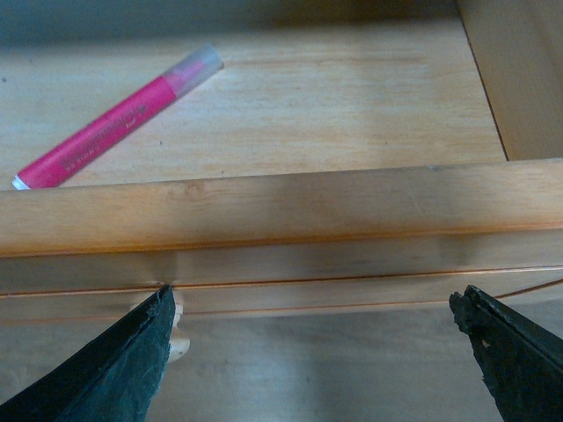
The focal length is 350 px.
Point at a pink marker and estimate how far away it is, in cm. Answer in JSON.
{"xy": [79, 149], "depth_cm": 18.9}
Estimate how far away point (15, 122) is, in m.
0.208
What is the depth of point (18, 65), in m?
0.223
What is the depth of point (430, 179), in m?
0.073
